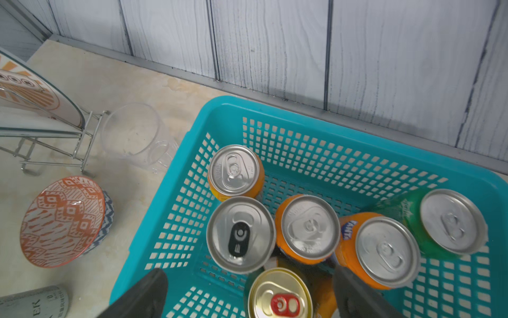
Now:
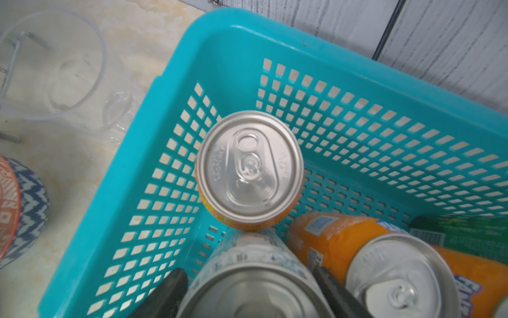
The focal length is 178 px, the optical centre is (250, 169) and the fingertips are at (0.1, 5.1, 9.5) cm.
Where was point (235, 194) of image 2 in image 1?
[227, 184]
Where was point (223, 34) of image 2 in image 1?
[219, 108]
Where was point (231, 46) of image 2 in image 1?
[224, 113]
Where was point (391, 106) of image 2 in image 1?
[313, 135]
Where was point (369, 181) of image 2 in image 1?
[324, 185]
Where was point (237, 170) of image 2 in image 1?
[227, 172]
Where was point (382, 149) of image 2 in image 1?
[322, 160]
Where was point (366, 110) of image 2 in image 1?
[302, 138]
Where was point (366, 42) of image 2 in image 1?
[316, 96]
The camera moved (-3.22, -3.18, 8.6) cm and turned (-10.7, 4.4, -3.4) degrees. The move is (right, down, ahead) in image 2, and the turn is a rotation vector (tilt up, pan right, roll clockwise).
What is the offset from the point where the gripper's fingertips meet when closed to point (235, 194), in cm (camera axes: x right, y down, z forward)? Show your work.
Match in image 1: (227, 184)
Lens distortion: small
Without the rotation = (227, 184) rotated by (10.7, -4.4, 3.4) degrees = (213, 149)
Parallax in y = 149 - 194 = -45 px
Pixels from centre = 149 - 169 = -20 px
Depth = (focal length * move down - pixels from centre * move ahead) / parallax = (178 * (-3.18) - (-20) * 8.6) / (-45) = (-566.04 - (-172)) / (-45) = -394.04 / (-45) = 8.8 cm
Right of the camera = (x - centre x) * depth / focal length = (235 - 250) * 8.8 / 178 = -0.7 cm
Down from the camera = (y - centre y) * depth / focal length = (194 - 169) * 8.8 / 178 = 1.2 cm
From the fingertips = (right, down, depth) - fingertips = (-0.7, 1.2, 8.8) - (0.1, 5.1, 9.5) = (-0.8, -3.9, -0.7) cm
Would the fingertips close on that exact spot? no
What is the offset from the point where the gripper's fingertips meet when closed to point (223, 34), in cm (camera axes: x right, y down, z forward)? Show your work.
Match in image 1: (219, 108)
Lens distortion: small
Without the rotation = (219, 108) rotated by (10.7, -4.4, 3.4) degrees = (206, 64)
Parallax in y = 64 - 34 = 30 px
Pixels from centre = 64 - 169 = -105 px
Depth = (focal length * move down - pixels from centre * move ahead) / parallax = (178 * (-3.18) - (-105) * 8.6) / 30 = (-566.04 - (-903)) / 30 = 336.96 / 30 = 11.2 cm
Right of the camera ~ -1.7 cm
Down from the camera ~ -7.9 cm
From the fingertips = (right, down, depth) - fingertips = (-1.7, -7.9, 11.2) - (0.1, 5.1, 9.5) = (-1.8, -13.0, 1.7) cm
Would the fingertips close on that exact spot? no
